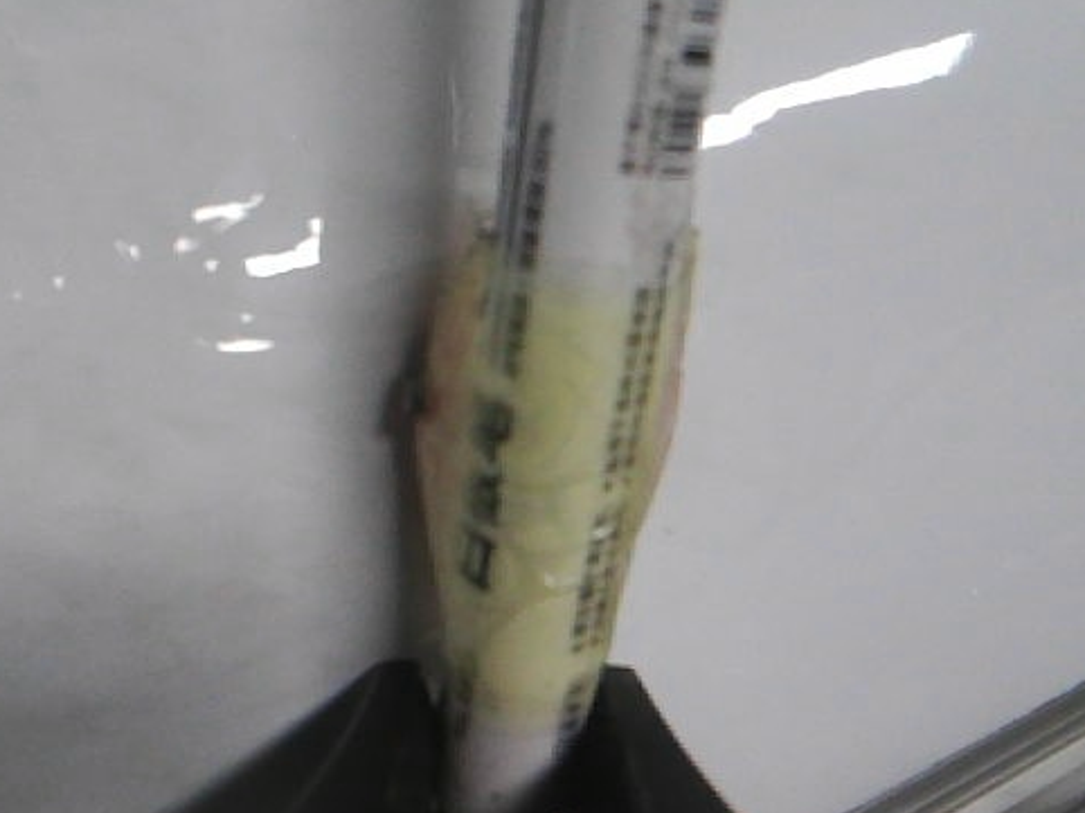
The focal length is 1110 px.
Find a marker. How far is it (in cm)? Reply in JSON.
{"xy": [550, 386], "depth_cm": 8.7}
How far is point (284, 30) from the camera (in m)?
0.099
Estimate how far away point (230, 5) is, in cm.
9.7
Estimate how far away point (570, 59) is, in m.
0.082
